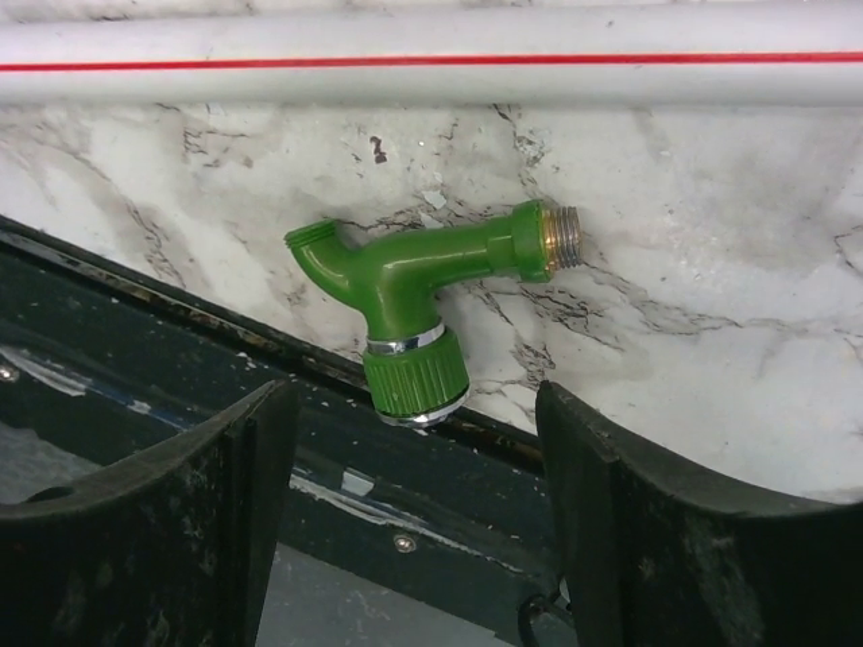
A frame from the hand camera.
- Is this statement true or false: the fitting near 387,279 is not to the right of the low pipe near 715,53?
- true
- If I crop a thin strip at a time from the right side, which of the fitting near 387,279 or the low pipe near 715,53 stays in the picture longer?
- the fitting
- If you slide a card upward over the picture from the bottom, which of the low pipe near 715,53 or the fitting near 387,279 disappears later?
- the low pipe
